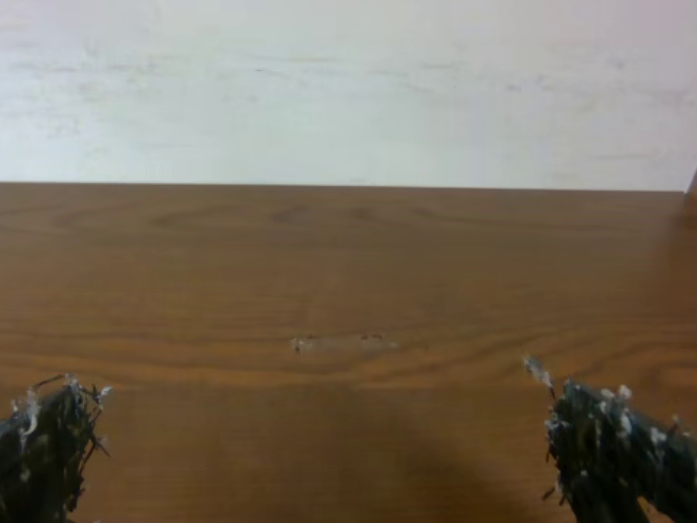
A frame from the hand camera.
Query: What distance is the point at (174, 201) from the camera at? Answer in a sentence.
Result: The point at (174, 201) sits about 0.554 m away.
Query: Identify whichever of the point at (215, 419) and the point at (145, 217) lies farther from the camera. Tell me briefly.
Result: The point at (145, 217), I'd say.
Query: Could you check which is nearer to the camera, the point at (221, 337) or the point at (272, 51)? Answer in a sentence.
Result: That's the point at (221, 337).
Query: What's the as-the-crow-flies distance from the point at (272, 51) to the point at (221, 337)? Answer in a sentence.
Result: The distance is about 0.343 m.
